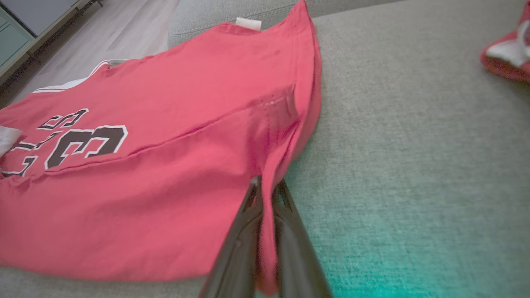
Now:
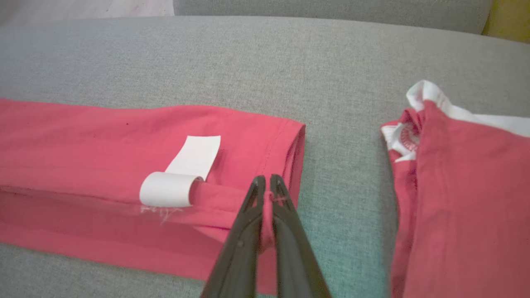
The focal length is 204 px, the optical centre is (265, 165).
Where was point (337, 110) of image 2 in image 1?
[410, 60]
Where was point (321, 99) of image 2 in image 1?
[382, 57]
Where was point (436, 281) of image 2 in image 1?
out of view
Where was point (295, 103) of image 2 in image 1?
[354, 67]
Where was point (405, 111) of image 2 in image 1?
[523, 7]
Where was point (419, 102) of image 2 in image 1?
out of view
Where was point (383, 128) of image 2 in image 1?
[491, 49]
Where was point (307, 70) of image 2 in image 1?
[348, 40]
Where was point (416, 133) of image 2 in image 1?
out of view
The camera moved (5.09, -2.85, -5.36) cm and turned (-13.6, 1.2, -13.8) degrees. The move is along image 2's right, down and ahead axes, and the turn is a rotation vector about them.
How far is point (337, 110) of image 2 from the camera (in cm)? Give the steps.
In image 1: (410, 60)
Lens distortion: small
Corrected for the turn = (410, 60) rotated by (13.6, -1.2, 13.8) degrees = (454, 38)
Parallax in x = 454 - 337 = 117 px
Pixels from centre = 454 - 265 = 189 px
Depth = (focal length · move right - pixels from centre · move ahead) / parallax = (204 · 5.09 - 189 · (-5.36)) / 117 = (1038.36 - (-1013.04)) / 117 = 2051.4 / 117 = 17.5 cm
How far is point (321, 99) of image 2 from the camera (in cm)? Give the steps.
In image 1: (382, 57)
Lens distortion: small
Corrected for the turn = (382, 57) rotated by (13.6, -1.2, 13.8) degrees = (426, 25)
Parallax in x = 426 - 321 = 105 px
Pixels from centre = 426 - 265 = 161 px
Depth = (focal length · move right - pixels from centre · move ahead) / parallax = (204 · 5.09 - 161 · (-5.36)) / 105 = (1038.36 - (-862.96)) / 105 = 1901.32 / 105 = 18.1 cm
